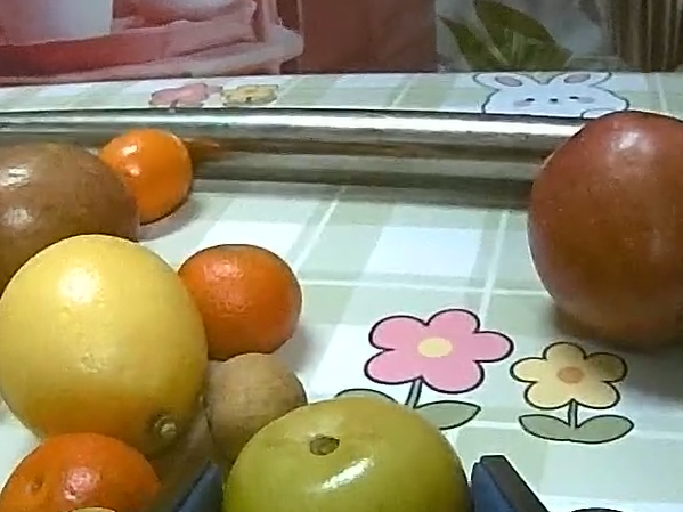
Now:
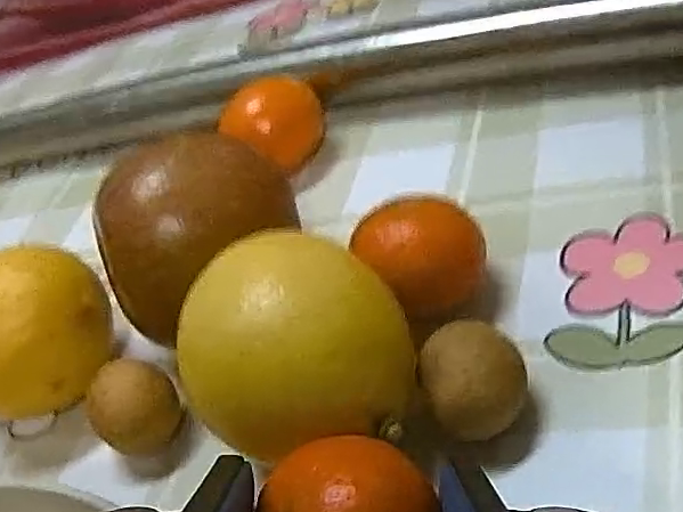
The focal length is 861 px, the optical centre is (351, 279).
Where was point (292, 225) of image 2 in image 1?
[128, 239]
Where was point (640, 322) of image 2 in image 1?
[429, 395]
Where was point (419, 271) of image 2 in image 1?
[232, 305]
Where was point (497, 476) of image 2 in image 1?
hidden
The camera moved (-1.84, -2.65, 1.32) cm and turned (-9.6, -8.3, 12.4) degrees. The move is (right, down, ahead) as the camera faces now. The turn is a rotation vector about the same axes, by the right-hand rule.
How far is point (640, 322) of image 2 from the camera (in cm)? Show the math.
Same point in image 1: (429, 395)
Lens distortion: too large to triangulate
Depth ≈ 21.3 cm
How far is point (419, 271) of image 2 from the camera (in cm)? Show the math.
Same point in image 1: (232, 305)
Lens distortion: small
With the camera's turn undone = (232, 305) rotated by (9.6, 8.3, -12.4) degrees = (349, 173)
Shift in y = 173 − 271 = -98 px
Pixels from centre = 173 − 279 = -106 px
Depth = (focal length × move down − pixels from centre × move ahead) / shift = (861 × (-2.65) − (-106) × 1.32) / (-98) = (-2281.65 − (-139.92)) / (-98) = -2141.73 / (-98) = 21.9 cm
